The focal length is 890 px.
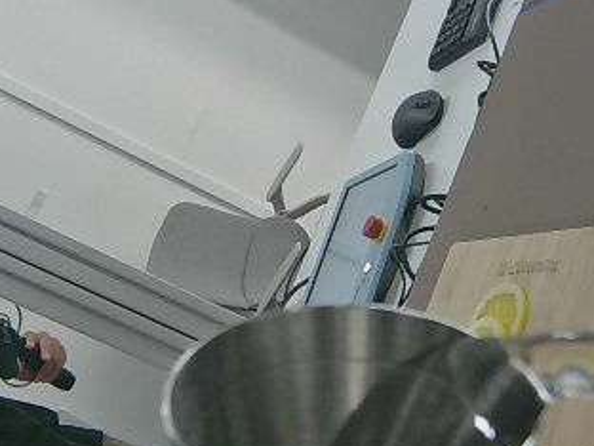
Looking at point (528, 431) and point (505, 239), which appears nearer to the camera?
point (528, 431)

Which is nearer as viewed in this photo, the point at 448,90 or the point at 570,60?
the point at 570,60

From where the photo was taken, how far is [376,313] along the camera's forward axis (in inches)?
7.85

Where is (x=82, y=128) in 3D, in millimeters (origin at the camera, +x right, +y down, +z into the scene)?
(-624, -275, 2558)

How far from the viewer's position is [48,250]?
0.646 m

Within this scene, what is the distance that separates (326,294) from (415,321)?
0.986 meters

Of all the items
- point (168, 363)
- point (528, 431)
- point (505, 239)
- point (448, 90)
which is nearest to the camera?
point (528, 431)

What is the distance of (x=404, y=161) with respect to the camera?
1134mm

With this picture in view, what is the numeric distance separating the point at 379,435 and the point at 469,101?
0.959 m

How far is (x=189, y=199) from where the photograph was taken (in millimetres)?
2627

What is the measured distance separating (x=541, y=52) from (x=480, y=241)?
196 millimetres

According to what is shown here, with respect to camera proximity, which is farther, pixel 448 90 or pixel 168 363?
pixel 448 90

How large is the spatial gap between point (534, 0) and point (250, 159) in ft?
6.357

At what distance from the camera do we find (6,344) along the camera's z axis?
49.51 inches

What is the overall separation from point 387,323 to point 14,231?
496 millimetres

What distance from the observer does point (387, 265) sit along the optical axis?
1054 millimetres

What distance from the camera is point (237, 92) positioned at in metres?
2.715

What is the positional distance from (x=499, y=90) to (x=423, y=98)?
16.40 inches

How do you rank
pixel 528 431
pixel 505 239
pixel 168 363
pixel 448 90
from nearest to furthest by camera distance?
1. pixel 528 431
2. pixel 505 239
3. pixel 168 363
4. pixel 448 90

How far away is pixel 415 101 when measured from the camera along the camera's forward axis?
1.210m

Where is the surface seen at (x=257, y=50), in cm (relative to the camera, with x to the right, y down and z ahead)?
(-12.2, -53.7, 274.5)

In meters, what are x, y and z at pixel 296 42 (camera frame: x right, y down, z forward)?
(-0.003, -0.568, 2.782)

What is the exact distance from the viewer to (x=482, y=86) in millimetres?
1098
